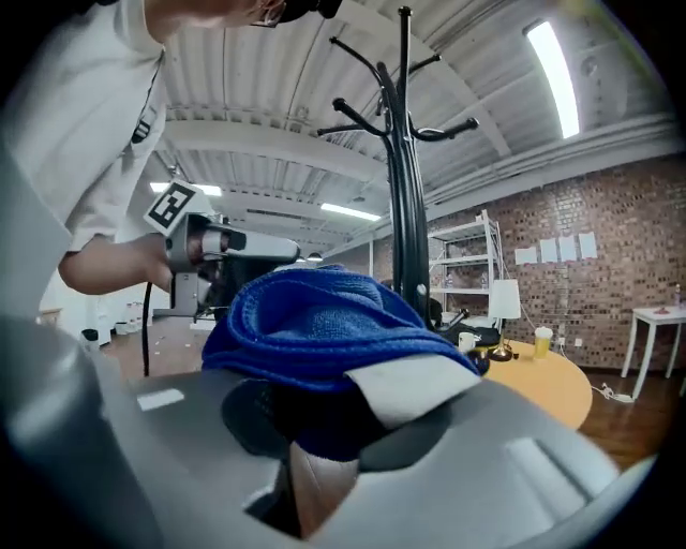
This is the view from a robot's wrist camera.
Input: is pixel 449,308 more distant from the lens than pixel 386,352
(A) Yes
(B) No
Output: A
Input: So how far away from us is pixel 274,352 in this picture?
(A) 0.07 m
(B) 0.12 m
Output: A
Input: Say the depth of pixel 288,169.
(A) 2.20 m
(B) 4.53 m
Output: A
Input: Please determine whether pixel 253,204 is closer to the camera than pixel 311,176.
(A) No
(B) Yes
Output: A
